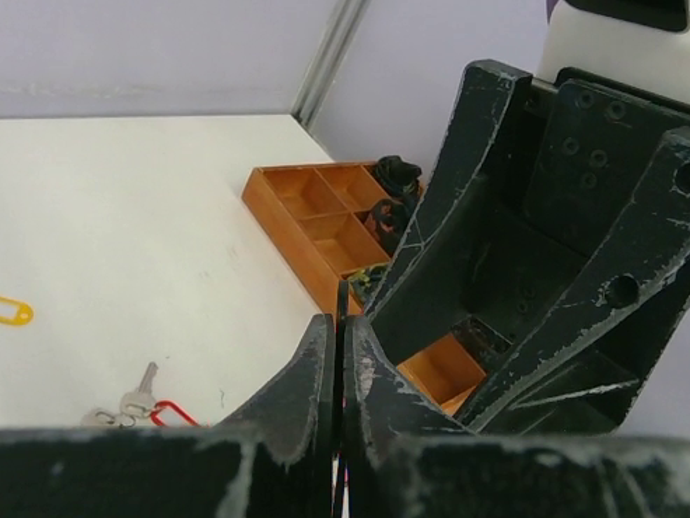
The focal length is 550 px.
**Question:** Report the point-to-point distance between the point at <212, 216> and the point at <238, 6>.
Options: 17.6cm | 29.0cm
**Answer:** 29.0cm

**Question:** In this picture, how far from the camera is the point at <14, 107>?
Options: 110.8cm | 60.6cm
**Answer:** 60.6cm

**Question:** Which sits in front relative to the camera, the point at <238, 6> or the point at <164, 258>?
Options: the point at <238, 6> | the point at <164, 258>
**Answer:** the point at <164, 258>

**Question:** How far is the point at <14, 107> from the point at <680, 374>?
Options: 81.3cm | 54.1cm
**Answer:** 81.3cm

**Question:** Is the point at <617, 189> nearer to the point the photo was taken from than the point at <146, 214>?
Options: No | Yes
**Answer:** Yes

